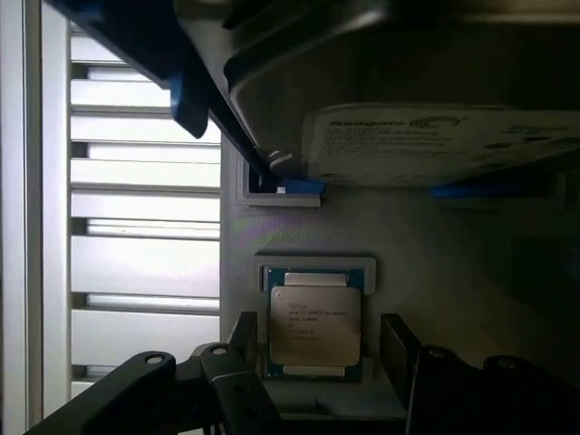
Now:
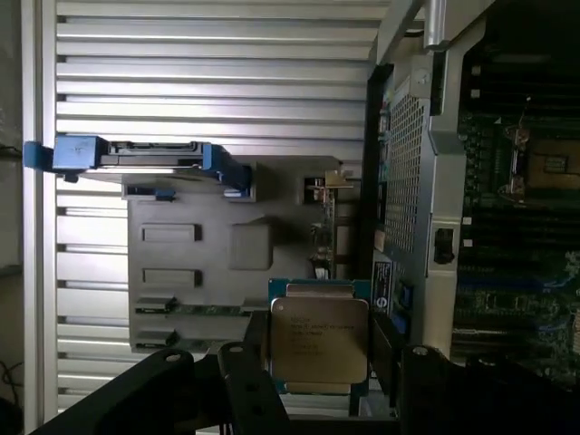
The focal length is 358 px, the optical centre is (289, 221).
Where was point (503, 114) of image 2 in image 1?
out of view
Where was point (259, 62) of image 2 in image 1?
out of view
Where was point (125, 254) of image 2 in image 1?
[212, 313]
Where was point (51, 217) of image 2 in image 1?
[58, 238]
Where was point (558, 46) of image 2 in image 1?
out of view
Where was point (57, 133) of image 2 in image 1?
[72, 67]
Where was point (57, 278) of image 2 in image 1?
[72, 361]
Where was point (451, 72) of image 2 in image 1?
out of view
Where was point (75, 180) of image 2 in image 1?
[203, 125]
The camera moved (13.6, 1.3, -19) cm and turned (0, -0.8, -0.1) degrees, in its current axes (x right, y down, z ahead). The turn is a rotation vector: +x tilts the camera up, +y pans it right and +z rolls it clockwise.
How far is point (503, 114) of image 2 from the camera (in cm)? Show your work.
Match in image 1: out of view, so can't triangulate
Estimated depth ≈ 33.6 cm
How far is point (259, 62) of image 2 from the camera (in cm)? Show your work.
Match in image 1: out of view, so can't triangulate
Estimated depth ≈ 35.9 cm
